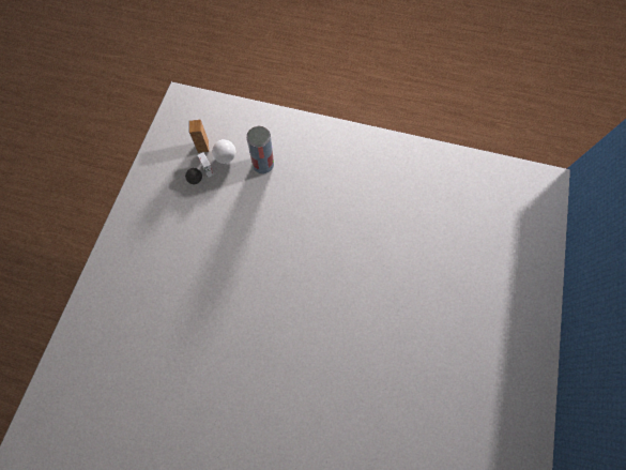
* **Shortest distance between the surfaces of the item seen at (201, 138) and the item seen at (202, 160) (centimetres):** 3 cm
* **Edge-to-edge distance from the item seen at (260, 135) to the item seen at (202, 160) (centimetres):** 10 cm
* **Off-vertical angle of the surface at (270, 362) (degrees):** 90 deg
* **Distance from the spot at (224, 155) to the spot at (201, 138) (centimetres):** 7 cm
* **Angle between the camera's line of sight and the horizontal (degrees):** 71 deg
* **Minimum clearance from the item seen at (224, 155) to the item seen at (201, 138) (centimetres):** 2 cm
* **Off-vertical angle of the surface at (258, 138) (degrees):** 88 deg
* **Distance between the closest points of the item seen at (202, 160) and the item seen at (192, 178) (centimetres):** 1 cm
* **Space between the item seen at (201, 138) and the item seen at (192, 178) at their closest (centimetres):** 5 cm
